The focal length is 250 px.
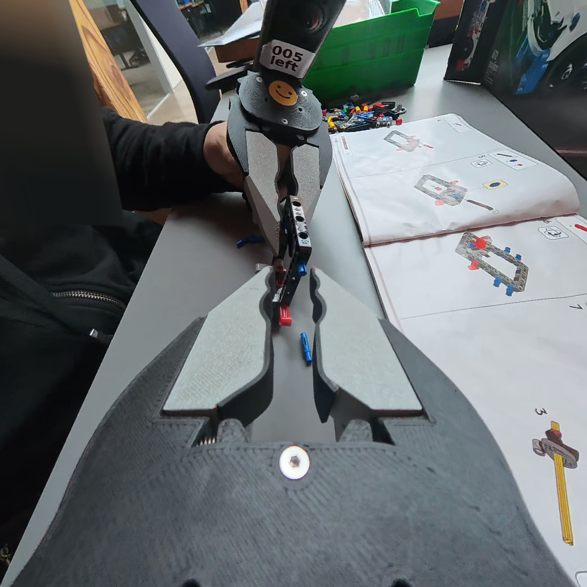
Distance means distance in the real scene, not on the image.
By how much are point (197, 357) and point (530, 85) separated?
0.511m

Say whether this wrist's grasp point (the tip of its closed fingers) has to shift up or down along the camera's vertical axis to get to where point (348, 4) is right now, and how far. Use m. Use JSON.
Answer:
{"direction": "up", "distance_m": 0.534}

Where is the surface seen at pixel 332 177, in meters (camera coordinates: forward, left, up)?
(0.332, -0.052, 0.156)

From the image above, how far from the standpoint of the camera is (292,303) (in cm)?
22.1

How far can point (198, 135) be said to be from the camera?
0.923ft

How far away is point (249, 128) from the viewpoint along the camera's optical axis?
198mm

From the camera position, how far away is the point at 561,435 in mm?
135

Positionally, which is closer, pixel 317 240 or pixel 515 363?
pixel 515 363

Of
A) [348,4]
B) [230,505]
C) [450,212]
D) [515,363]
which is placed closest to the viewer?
[230,505]

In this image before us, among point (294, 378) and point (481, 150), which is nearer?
point (294, 378)

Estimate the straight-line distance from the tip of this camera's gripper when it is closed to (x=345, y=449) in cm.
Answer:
11.2

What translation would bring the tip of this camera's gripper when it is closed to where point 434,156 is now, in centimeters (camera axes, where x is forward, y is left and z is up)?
(16.3, -18.2, 16.2)

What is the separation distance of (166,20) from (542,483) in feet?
5.030

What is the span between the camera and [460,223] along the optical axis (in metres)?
0.230

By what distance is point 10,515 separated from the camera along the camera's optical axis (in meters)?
0.225

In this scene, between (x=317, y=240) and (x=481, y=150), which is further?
(x=481, y=150)

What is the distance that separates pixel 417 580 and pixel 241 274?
9.24 inches

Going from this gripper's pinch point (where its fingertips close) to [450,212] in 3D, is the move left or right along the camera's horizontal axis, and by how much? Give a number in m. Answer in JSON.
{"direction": "right", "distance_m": 0.156}

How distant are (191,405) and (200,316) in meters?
0.175

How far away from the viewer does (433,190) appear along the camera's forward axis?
273 mm

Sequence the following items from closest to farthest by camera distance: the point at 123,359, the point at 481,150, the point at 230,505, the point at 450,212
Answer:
the point at 230,505, the point at 123,359, the point at 450,212, the point at 481,150

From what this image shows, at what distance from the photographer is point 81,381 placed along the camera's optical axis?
0.232 meters

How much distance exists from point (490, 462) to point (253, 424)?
0.466ft

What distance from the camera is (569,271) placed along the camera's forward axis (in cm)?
19.0

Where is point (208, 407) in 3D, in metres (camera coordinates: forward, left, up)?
(0.063, 0.022, -0.029)

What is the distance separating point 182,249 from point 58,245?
4.62 inches

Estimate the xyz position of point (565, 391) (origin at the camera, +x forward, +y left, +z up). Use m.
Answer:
(0.146, -0.161, -0.058)
